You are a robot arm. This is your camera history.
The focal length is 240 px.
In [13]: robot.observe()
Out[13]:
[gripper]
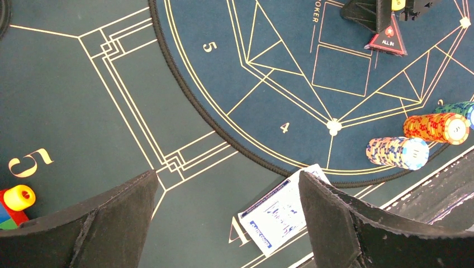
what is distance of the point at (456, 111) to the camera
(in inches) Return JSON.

{"estimate_in": 13.9}

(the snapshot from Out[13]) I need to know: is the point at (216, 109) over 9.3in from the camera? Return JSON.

{"estimate": true}

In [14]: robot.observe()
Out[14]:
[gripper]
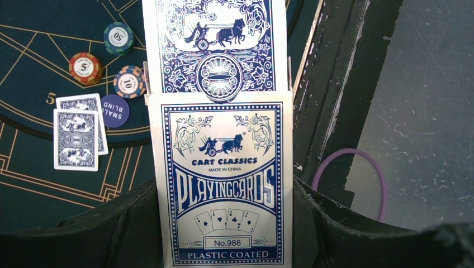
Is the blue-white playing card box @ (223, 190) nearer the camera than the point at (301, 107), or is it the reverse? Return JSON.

{"estimate": "blue-white playing card box @ (223, 190)"}

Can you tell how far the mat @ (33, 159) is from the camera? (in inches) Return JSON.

{"estimate_in": 13.6}

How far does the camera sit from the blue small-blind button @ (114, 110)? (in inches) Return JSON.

{"estimate_in": 13.4}

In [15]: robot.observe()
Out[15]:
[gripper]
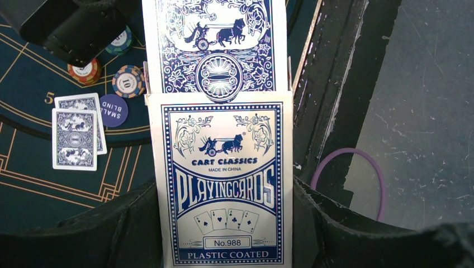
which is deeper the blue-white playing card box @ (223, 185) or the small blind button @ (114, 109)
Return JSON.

{"estimate": "small blind button"}

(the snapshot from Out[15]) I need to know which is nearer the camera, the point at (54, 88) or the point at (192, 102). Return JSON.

{"estimate": "point at (192, 102)"}

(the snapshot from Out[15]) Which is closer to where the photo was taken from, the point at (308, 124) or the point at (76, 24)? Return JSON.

{"estimate": "point at (76, 24)"}

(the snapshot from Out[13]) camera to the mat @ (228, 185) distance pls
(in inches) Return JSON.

{"estimate_in": 13.0}

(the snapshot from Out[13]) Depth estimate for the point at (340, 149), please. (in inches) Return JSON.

{"estimate_in": 14.1}

